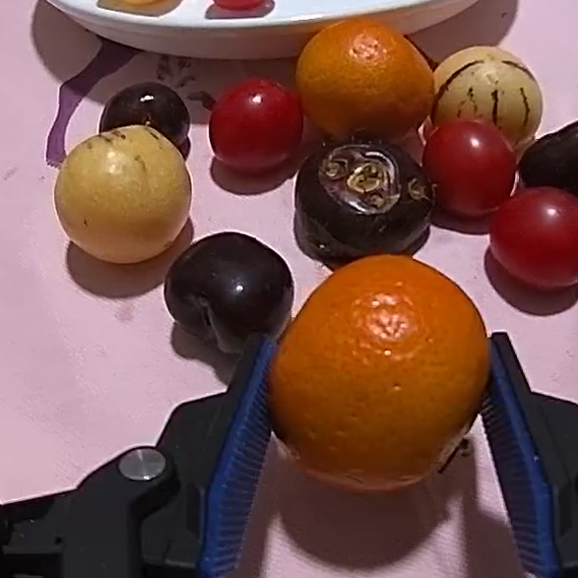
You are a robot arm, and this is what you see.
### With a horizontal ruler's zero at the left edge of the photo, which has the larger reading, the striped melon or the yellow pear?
the striped melon

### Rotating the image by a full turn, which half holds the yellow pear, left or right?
left

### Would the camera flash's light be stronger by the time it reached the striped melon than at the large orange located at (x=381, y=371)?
no

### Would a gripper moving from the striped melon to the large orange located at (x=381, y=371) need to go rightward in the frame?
no

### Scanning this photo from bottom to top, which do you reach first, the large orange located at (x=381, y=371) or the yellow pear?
the large orange

